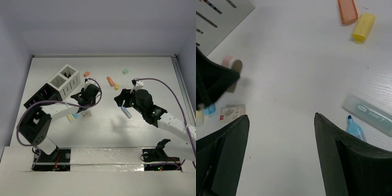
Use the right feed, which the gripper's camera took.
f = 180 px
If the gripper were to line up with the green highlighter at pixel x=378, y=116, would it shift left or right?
That's right.
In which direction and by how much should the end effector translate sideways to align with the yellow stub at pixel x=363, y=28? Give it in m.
Just about 0.125 metres right.
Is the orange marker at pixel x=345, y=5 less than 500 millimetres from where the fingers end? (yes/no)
yes
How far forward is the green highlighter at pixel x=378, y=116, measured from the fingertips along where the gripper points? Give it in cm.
I'd say 5.1 centimetres.
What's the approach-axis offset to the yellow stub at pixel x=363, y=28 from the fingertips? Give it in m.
0.175 metres in the pointing direction.
